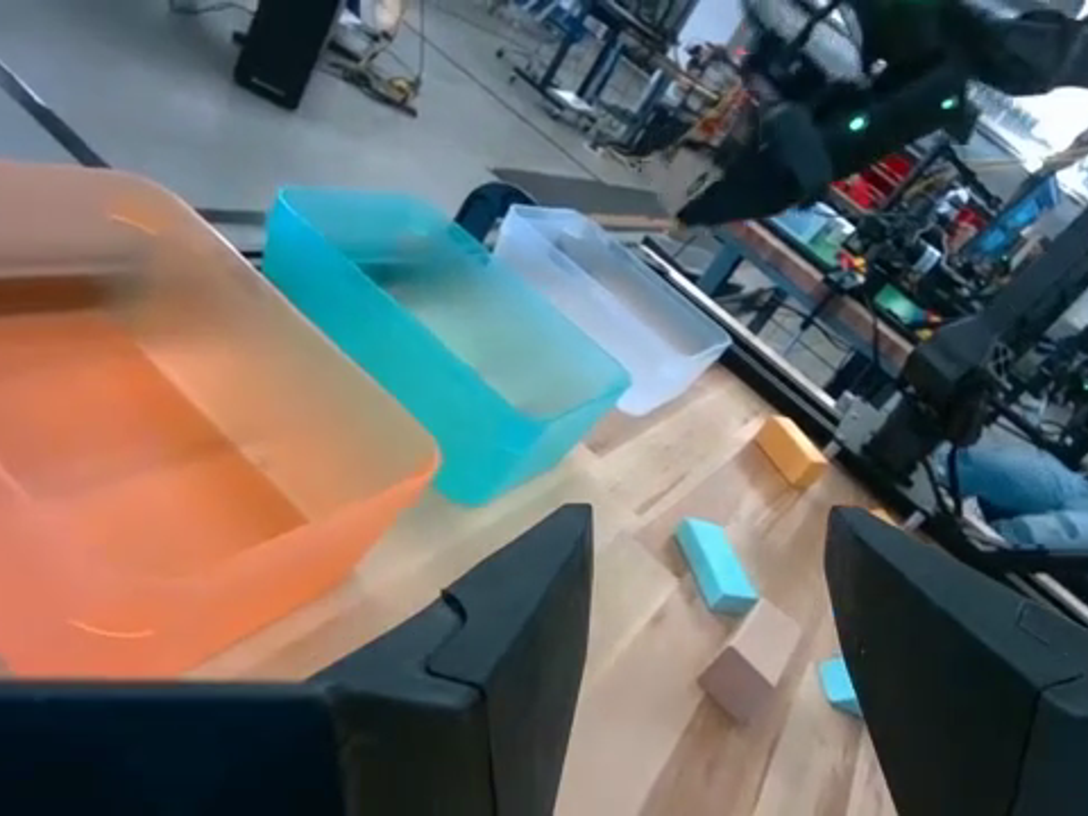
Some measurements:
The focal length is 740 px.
Input: How wide should I open the fingers to get around the tan block located at 744,672? Reply in plain English.
Output: Just about 0.03m.
Input: closest to cam between the tan block located at 744,672 and the teal block located at 724,581? Reply in plain English.
Output: I'd say the tan block.
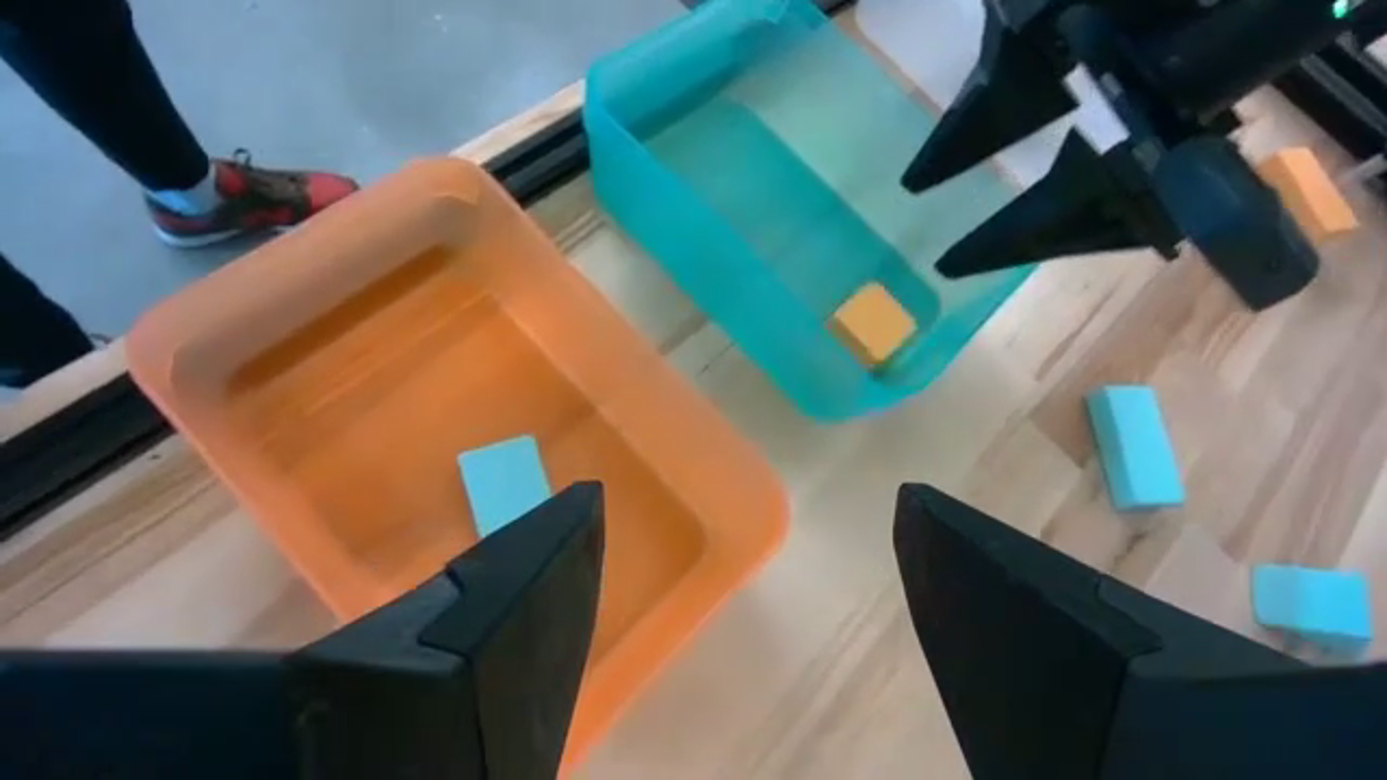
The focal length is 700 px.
Input: How wide should I open the fingers to get around the teal block located at 1143,484? Reply in plain English.
Output: Just about 0.04m.
Input: closest to cam between the teal block located at 1143,484 and the orange tray located at 402,339? Reply in plain English.
Output: I'd say the orange tray.
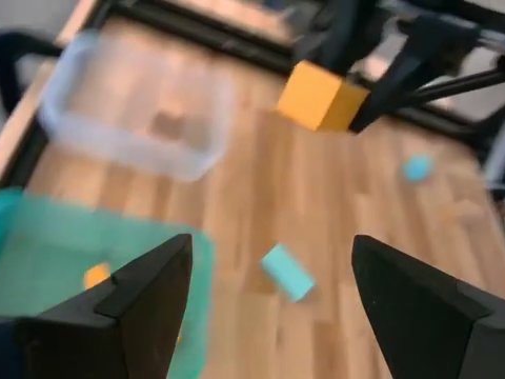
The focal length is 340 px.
Input: closest to cam between the teal block located at 283,267 and the orange block located at 321,100? Reply in plain English.
Output: I'd say the orange block.
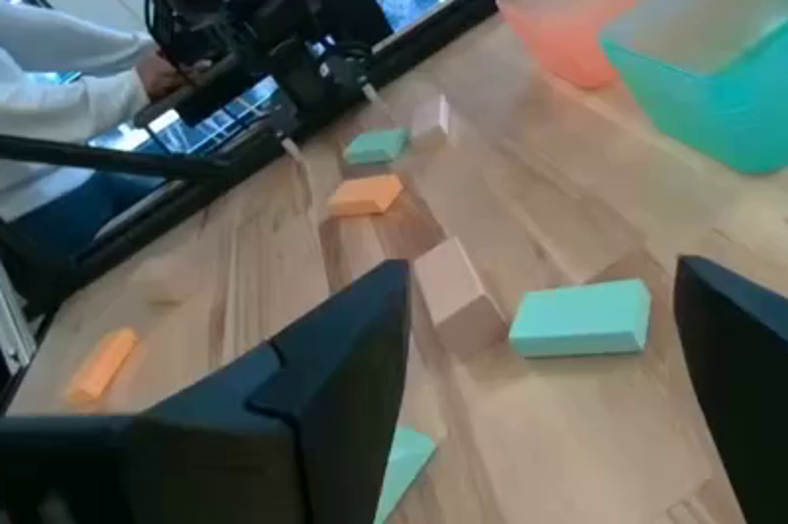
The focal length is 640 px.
Input: closest to cam between the tan block located at 466,316 and the orange block located at 366,195? Reply in plain English.
Output: I'd say the tan block.
